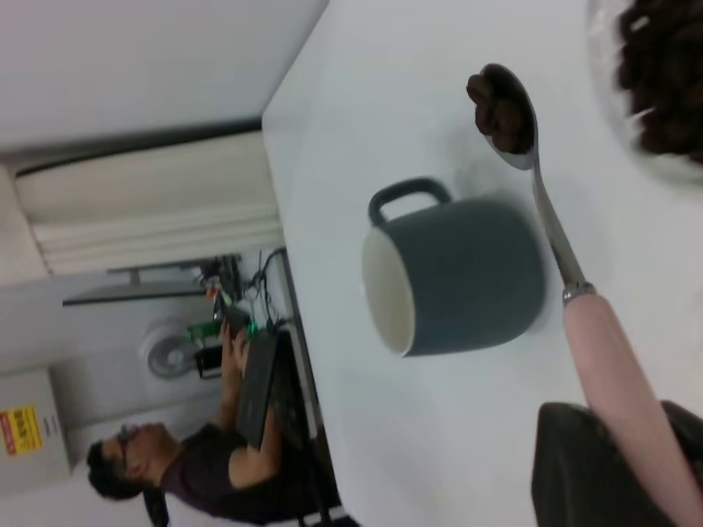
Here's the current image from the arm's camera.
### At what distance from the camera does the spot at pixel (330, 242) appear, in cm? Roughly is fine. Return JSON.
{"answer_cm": 76}

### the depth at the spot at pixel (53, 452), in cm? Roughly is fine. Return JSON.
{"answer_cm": 264}

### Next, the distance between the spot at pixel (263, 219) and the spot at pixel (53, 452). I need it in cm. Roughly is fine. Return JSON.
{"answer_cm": 211}

